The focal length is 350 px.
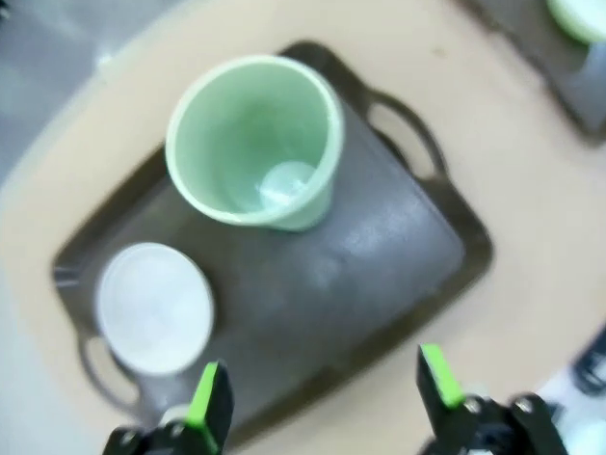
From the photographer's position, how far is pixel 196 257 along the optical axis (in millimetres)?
310

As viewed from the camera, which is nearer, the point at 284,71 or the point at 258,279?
the point at 284,71

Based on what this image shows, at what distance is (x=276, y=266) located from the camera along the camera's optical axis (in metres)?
0.31

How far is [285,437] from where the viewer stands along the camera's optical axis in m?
0.30

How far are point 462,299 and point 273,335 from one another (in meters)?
0.19

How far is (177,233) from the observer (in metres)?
0.31

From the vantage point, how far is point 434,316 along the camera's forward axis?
1.012ft

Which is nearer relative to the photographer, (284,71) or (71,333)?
(284,71)

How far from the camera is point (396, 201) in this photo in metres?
0.32

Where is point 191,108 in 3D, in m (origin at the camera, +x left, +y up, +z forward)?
(0.059, 0.063, 0.172)

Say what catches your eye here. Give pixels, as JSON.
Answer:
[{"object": "pale green cup", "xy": [254, 141]}]

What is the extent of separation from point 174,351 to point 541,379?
0.39 meters

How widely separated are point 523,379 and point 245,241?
0.33 metres

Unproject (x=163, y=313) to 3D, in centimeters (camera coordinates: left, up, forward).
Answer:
(12.8, -7.9, 29.6)

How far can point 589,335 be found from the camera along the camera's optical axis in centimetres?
30.7

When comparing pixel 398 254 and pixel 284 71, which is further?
pixel 398 254

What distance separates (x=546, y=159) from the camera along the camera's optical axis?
0.33m

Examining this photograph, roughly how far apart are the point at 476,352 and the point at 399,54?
31.9cm
